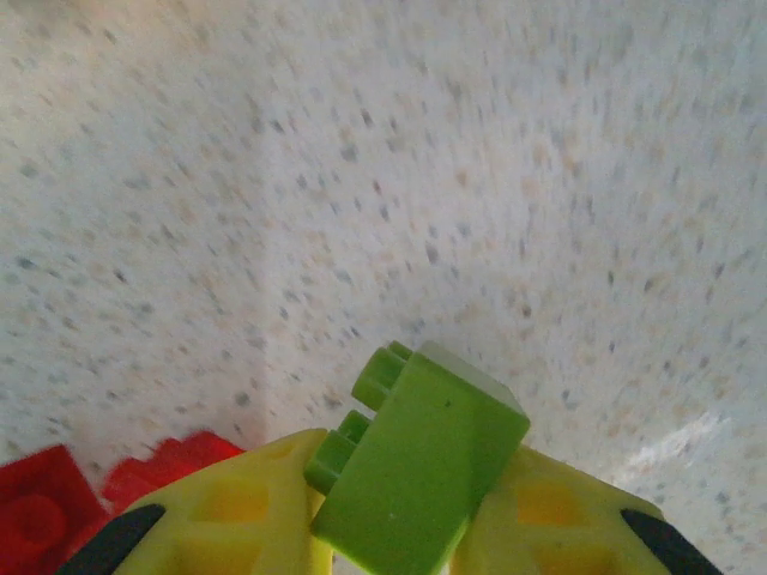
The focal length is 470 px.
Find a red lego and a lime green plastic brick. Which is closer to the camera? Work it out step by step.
Red lego: pixel (52, 512), depth ≈ 11.1 cm
Lime green plastic brick: pixel (405, 476), depth ≈ 6.6 cm
Comparison: 6.6 < 11.1
Answer: lime green plastic brick
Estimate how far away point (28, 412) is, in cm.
12.9
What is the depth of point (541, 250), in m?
0.116
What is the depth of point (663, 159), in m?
0.114
